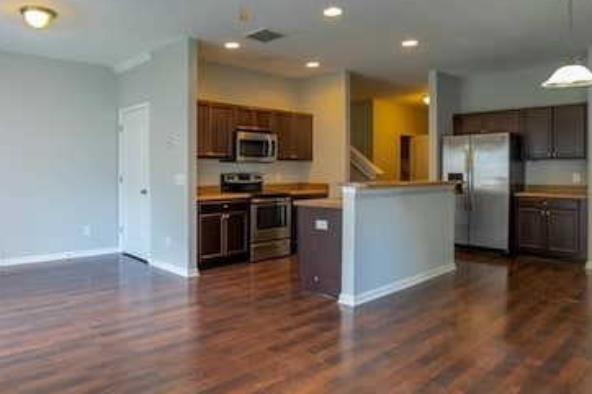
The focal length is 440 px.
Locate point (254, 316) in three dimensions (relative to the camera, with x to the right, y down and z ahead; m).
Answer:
(-0.38, 1.00, 3.75)

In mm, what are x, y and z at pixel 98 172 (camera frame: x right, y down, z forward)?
(-2829, -351, 5979)

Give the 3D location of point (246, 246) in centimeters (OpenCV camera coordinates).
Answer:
(-70, 64, 586)

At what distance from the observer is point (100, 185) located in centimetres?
600

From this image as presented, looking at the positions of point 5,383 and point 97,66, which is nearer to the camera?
point 5,383

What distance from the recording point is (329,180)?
23.7ft

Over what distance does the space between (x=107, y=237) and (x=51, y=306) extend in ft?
8.16

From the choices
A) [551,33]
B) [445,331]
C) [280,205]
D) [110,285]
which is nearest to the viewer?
[445,331]

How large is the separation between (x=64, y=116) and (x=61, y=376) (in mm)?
4122

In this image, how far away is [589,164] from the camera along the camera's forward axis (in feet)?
20.2

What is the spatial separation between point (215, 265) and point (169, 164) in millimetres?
1387

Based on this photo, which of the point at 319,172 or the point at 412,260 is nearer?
the point at 412,260

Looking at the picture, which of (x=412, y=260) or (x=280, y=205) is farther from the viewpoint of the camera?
(x=280, y=205)

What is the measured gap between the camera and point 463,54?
615 centimetres

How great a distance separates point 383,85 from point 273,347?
6.09 meters

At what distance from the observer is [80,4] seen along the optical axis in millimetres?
3693

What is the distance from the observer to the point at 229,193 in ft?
19.6

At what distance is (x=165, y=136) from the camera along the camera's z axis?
5.21 meters

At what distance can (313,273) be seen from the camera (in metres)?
4.56

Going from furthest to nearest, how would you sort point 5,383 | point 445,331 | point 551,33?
point 551,33
point 445,331
point 5,383

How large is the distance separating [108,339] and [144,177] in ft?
9.82

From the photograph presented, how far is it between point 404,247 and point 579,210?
293cm

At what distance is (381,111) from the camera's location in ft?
31.8
